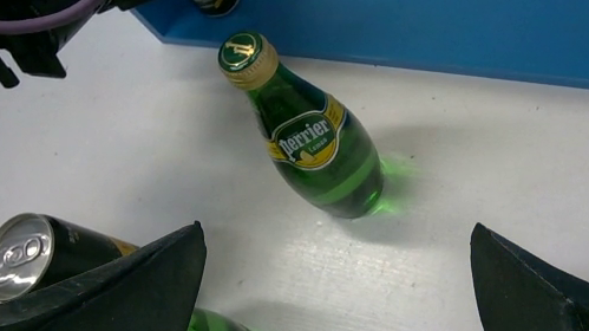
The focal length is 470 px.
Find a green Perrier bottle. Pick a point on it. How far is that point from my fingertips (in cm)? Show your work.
Where the fingertips would meet: at (335, 239), depth ~ 14.9 cm
Green Perrier bottle: at (313, 143), depth ~ 27.9 cm
Ahead = object depth - fingertip depth = 27.9 - 14.9 = 13.0 cm
Right of the fingertips ~ -1.8 cm
Down from the fingertips ~ -4.1 cm
Total distance = sqrt(ahead**2 + right**2 + down**2) = sqrt(13.0**2 + (-1.8)**2 + (-4.1)**2) = 13.7 cm
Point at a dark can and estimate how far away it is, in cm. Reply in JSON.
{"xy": [36, 257], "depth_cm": 27.3}
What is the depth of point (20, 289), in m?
0.267
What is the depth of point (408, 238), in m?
0.361
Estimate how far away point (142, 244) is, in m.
0.436
